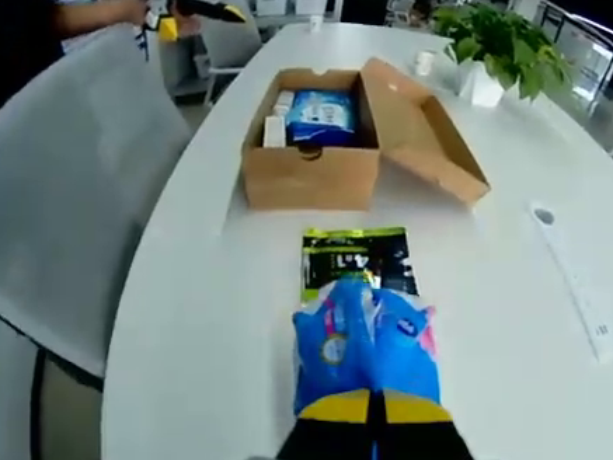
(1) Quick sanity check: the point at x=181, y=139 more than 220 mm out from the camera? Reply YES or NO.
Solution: YES
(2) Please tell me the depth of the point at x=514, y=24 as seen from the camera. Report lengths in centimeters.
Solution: Roughly 43.7 cm
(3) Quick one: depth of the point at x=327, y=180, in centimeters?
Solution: Roughly 33.4 cm
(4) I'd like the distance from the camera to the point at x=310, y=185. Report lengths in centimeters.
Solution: Roughly 34.0 cm
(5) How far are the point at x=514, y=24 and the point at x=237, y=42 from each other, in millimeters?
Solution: Roughly 1287 mm
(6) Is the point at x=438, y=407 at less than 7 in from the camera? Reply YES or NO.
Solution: YES
